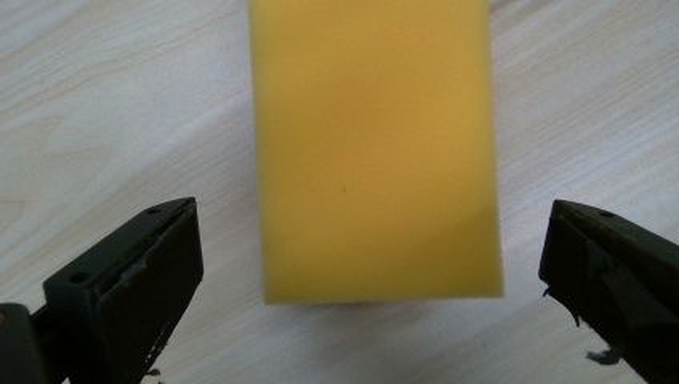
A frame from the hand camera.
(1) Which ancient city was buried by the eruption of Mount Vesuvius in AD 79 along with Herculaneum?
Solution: Pompeii
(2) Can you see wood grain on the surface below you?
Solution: Yes, the pale surface shows a wood grain pattern.
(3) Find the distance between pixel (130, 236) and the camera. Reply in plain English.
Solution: Somewhere near 7.0 centimeters.
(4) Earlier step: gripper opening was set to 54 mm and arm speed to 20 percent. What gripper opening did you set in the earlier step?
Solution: 54 mm
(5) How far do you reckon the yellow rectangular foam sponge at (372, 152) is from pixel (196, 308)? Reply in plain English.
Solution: approx 9.1 centimeters
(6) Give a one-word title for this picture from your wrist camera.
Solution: Sponge
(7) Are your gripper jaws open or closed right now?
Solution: Open
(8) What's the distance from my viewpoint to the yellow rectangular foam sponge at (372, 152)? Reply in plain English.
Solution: About 10.1 centimeters.
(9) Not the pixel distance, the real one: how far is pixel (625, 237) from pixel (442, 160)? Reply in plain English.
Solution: Around 4.6 centimeters.
